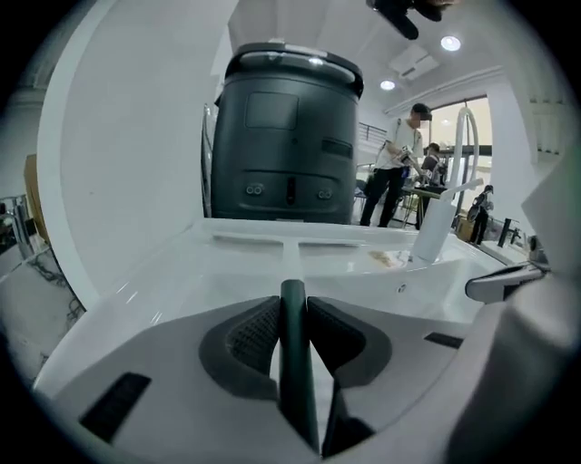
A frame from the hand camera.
Give me the depth of the dark machine near [286, 137].
roughly 365 mm
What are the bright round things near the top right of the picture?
They are ceiling lights.
Along the viewing direction, how far away is the spot at pixel [254, 114]?
roughly 330 mm
From where this photo was taken, how far away is the spot at pixel [356, 236]?
roughly 237 mm
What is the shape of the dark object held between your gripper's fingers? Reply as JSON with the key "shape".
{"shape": "long, thin cylinder"}
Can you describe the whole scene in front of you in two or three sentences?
A gripper is closed around a dark rod above a glossy white basin-like surface, with a large dark appliance or container standing behind it. In the background, a person in a dark cap and light top stands in a bright room with ceiling lights and windows. A white bottle-like object and a curved white tube are on the right.
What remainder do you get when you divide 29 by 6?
Dividing 29 by 6 leaves a remainder of 5.
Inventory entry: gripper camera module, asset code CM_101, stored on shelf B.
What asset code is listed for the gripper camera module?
CM_101
